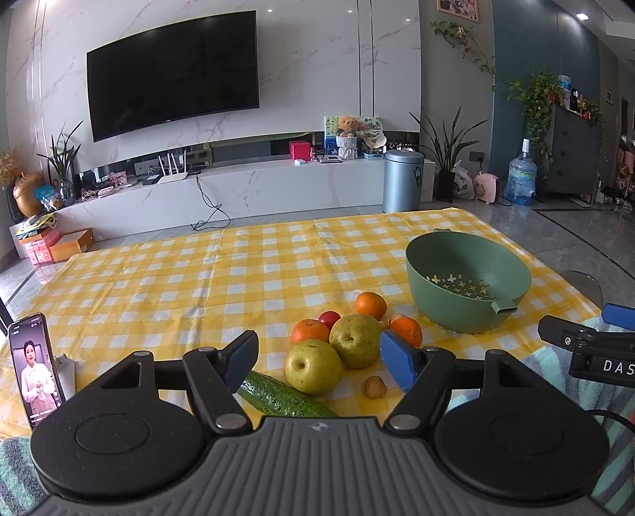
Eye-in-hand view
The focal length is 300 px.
What's the z-distance of point [118, 327] from the camera? Report lengths in mm. No need to be exact.

Approximately 395 millimeters.

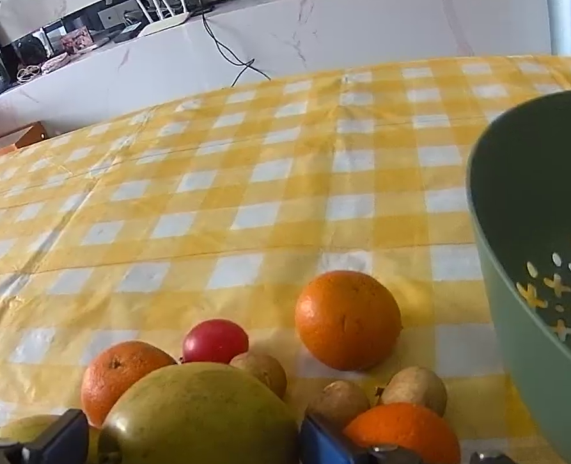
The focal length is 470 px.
What's the z-distance of point [68, 64] from the camera? Report lengths in mm. No need to be exact.

Approximately 1750 millimeters.

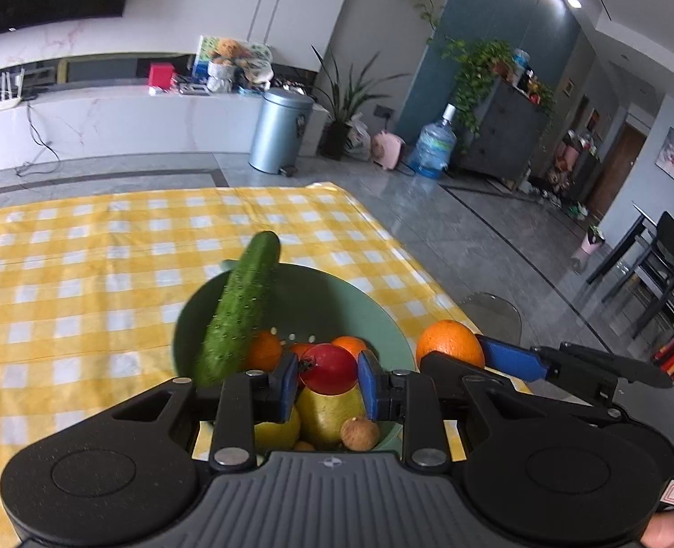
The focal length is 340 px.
What's the z-distance of point [328, 268] from the camera? Report lengths in mm. No need to be exact.

Approximately 470 millimeters.

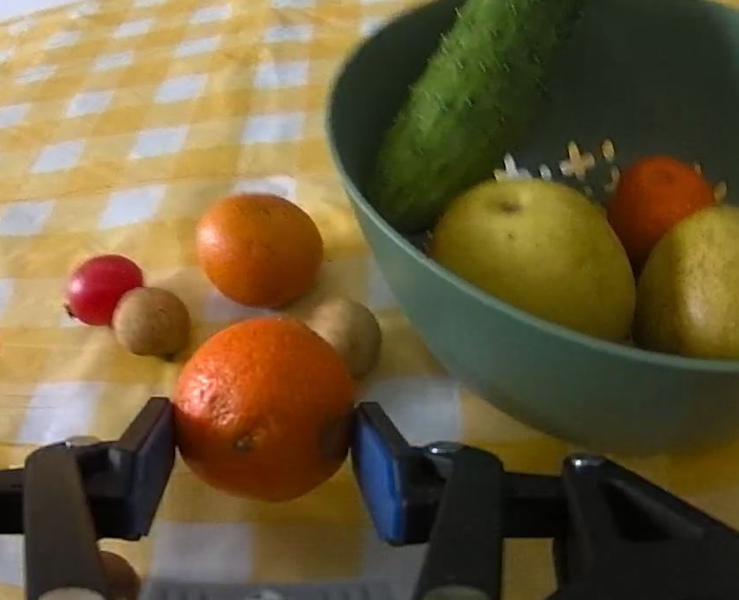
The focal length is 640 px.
What's the z-distance of point [240, 210] from the camera? Report lengths in mm. No need to be exact.

Approximately 228 millimeters.

